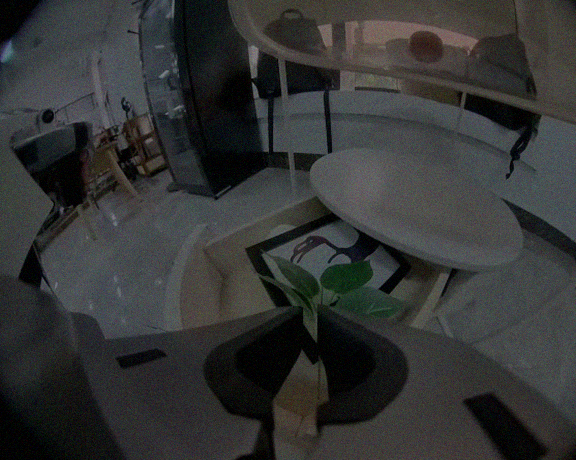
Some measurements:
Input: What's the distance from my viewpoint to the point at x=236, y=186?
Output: 79.4 cm
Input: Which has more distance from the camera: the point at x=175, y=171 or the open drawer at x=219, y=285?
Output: The point at x=175, y=171
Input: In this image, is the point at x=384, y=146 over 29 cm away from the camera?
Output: Yes
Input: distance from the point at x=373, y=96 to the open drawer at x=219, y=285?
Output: 76.0 cm
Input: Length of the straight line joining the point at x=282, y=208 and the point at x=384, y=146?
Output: 60.3 cm
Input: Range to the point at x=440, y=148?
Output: 41.0 cm
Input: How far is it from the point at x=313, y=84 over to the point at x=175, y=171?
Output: 82.2 cm
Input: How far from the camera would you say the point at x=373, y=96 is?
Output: 43.2 cm
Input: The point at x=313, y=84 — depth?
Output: 53.3 cm
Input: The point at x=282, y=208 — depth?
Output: 25.2 cm
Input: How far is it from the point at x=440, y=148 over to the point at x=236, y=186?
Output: 95.3 cm
